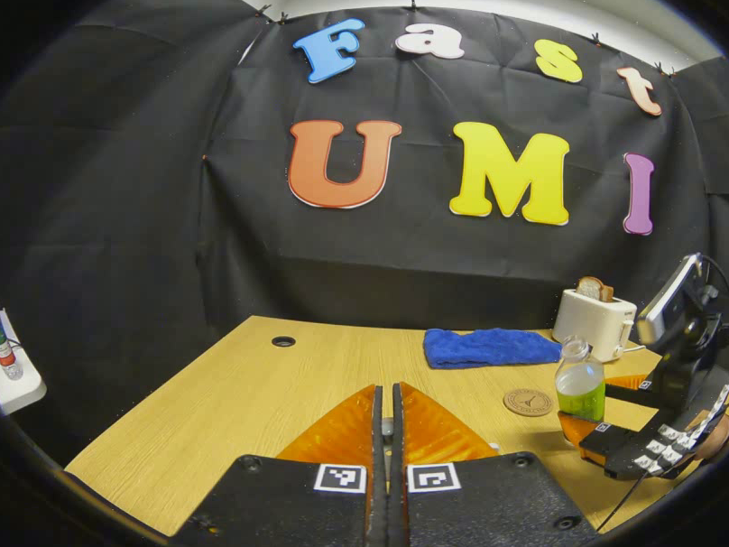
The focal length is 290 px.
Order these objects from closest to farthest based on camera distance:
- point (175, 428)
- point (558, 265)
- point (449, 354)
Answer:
point (175, 428), point (449, 354), point (558, 265)

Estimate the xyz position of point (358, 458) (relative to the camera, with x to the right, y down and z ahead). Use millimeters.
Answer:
(-3, 72, 79)

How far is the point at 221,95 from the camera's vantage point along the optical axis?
67.4 cm

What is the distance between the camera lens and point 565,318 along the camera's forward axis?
58.5 centimetres

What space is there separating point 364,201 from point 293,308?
36.7 centimetres

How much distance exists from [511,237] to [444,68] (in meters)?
0.604

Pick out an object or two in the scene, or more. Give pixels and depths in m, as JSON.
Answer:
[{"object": "light wooden table", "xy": [241, 389], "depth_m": 0.388}]

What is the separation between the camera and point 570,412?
0.205m

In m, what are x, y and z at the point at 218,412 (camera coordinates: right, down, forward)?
(-0.204, 0.217, 0.317)

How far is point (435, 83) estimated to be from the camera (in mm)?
635

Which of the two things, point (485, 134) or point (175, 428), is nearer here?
point (175, 428)

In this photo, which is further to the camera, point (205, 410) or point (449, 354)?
point (449, 354)

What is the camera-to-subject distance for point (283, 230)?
0.722 metres

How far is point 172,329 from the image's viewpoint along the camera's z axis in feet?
2.165

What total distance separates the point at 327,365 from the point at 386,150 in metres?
0.601

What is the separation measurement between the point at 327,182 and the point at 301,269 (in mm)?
263

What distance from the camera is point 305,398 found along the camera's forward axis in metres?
0.390

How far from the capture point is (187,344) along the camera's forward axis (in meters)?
0.700
